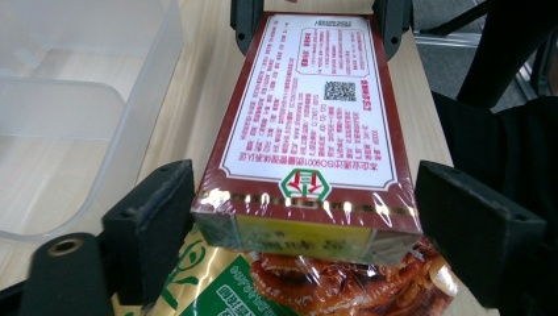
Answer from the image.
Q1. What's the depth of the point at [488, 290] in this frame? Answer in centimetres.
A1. Maybe 6.8 cm.

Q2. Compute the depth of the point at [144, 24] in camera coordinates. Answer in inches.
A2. Roughly 9.8 in from the viewpoint.

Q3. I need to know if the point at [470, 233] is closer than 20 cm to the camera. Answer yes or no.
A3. yes

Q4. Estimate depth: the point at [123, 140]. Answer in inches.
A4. Estimated at 6.5 in.

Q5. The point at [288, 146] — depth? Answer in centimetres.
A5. 8.3 cm from the camera.

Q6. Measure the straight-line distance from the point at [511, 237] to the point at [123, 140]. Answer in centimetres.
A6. It comes to 17.8 cm.

